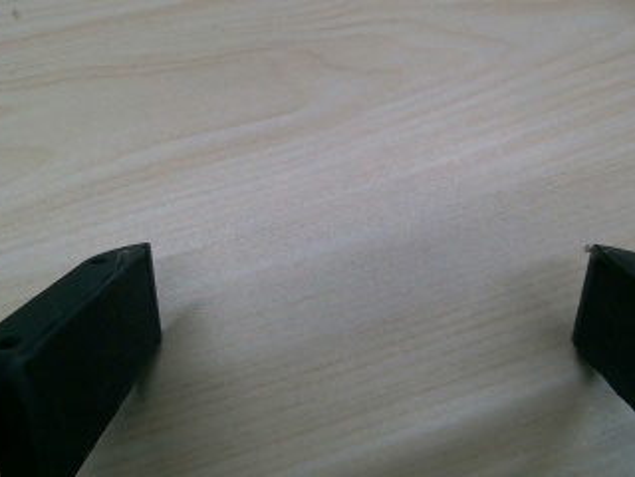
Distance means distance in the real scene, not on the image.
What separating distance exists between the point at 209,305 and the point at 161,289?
0.01 meters

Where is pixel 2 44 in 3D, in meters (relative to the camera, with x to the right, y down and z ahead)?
(-0.106, -0.065, 0.146)

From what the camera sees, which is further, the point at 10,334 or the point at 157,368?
the point at 157,368

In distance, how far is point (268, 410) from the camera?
0.09m

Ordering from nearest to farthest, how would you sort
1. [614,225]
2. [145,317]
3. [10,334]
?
[10,334], [145,317], [614,225]

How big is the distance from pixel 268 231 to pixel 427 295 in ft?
0.14

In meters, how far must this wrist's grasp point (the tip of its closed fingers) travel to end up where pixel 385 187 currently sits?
0.02

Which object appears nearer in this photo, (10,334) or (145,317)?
(10,334)

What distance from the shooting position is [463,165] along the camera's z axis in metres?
0.12

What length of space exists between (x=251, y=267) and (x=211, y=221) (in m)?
0.02

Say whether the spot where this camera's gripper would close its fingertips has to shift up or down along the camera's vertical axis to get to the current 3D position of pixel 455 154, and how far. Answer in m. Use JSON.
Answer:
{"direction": "up", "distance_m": 0.031}

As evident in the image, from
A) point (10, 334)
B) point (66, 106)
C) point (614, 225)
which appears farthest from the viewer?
point (66, 106)

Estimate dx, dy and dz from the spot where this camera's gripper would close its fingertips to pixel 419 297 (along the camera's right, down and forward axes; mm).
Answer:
(12, 6, -12)

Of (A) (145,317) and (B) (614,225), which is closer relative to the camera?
(A) (145,317)

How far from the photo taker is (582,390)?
9.1cm

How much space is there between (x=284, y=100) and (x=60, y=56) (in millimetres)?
78

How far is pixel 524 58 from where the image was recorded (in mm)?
136

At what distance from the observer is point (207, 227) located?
0.11m

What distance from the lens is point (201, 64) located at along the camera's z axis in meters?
0.14

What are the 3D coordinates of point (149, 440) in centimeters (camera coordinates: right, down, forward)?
(-3.5, 4.2, 9.0)

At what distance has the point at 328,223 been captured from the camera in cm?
11.1

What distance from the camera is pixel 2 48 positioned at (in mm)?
145

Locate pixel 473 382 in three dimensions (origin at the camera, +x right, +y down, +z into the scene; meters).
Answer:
(0.034, 0.031, 0.093)

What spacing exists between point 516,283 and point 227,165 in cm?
8.1

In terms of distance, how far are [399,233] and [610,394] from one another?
58 mm

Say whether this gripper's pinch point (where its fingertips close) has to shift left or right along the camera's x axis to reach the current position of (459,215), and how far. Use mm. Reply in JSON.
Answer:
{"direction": "right", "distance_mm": 25}

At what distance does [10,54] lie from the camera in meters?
0.14
